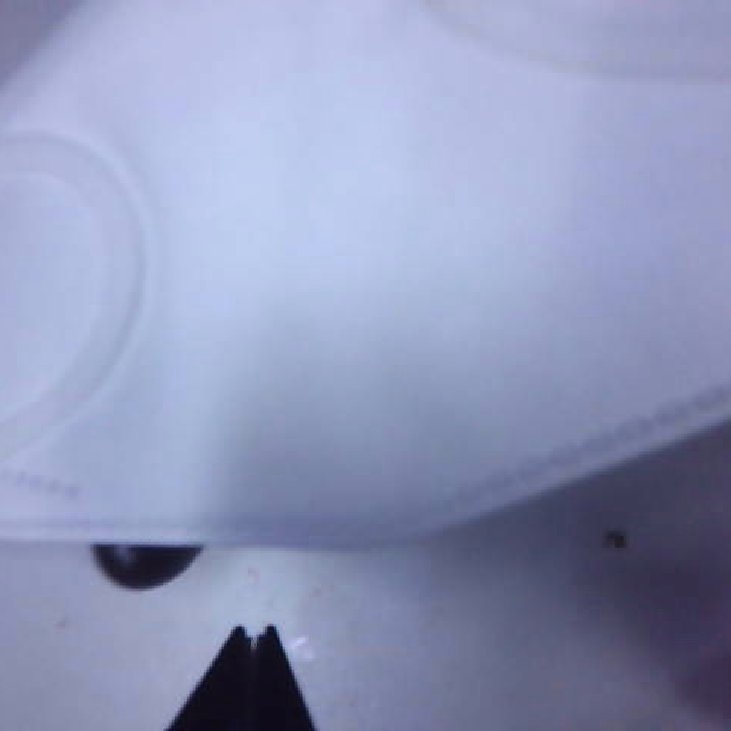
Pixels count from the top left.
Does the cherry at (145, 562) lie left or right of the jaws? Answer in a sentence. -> It's left for the cherry at (145, 562).
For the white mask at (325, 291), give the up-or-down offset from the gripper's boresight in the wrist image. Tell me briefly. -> Target offset 3.1 cm up.
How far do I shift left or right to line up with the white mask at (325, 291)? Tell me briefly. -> Probably 0.9 cm to the right.
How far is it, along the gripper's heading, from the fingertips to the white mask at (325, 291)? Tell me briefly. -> 4.4 cm forward.
